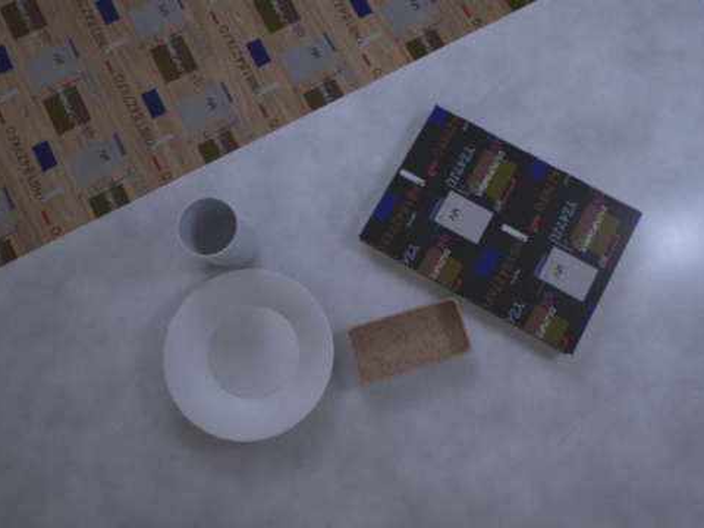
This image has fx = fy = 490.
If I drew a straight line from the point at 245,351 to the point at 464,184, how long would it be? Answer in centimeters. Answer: 24.2
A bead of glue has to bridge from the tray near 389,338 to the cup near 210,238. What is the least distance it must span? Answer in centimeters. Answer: 11.0
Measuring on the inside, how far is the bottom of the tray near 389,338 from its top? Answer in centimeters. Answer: 1.3
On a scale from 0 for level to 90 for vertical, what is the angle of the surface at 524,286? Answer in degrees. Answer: 0
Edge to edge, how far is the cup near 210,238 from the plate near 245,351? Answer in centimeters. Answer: 0.7
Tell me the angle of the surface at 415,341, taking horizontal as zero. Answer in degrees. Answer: 0
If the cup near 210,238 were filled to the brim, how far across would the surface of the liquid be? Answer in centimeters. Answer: 4.6
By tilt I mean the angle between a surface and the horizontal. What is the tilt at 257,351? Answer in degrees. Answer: 0
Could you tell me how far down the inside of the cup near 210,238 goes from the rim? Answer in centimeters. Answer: 5.5
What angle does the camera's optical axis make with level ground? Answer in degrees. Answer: 80
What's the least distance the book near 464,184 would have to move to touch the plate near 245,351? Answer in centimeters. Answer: 6.4
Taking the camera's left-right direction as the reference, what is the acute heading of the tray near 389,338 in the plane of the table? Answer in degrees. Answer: 16
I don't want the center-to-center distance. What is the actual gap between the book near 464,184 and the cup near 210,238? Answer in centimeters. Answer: 9.2
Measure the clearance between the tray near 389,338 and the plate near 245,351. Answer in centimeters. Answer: 1.2
